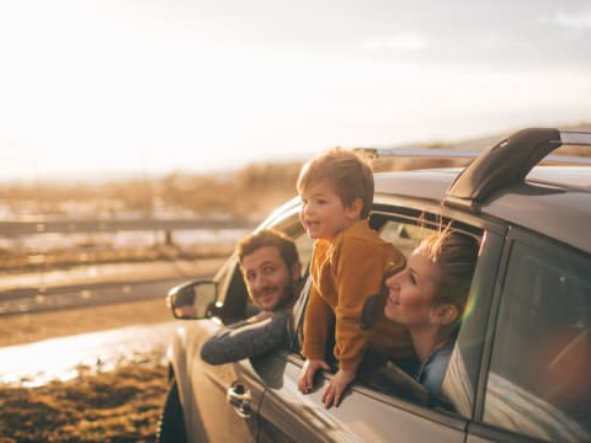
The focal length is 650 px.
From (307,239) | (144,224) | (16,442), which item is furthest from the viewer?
(144,224)

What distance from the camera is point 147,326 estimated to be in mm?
8870

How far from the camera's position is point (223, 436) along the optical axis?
296 cm

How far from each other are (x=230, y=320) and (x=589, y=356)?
2362 mm

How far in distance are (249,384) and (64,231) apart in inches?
503

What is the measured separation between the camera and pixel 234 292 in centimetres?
368

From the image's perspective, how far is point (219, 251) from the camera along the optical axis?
16.4 metres

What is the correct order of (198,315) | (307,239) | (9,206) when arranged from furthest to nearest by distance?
(9,206), (307,239), (198,315)

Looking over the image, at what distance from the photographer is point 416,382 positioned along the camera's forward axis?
1937mm

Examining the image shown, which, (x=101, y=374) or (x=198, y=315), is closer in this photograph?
(x=198, y=315)

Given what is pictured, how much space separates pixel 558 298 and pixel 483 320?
208 millimetres

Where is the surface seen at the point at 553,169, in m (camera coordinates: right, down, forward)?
(0.85, -0.17, 2.09)

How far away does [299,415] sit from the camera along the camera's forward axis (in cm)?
224

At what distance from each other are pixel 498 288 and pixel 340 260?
0.81 m

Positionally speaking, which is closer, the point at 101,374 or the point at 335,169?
the point at 335,169

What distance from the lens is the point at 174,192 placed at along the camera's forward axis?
36.9 meters

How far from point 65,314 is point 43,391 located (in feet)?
12.6

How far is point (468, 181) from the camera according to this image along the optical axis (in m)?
1.85

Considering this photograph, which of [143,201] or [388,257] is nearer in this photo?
[388,257]

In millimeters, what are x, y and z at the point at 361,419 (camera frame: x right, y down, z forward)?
(197, 590, 1922)

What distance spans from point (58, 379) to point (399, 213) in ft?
16.7

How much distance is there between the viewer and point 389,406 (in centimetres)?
187

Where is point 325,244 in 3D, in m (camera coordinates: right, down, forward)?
(0.13, 0.10, 2.73)
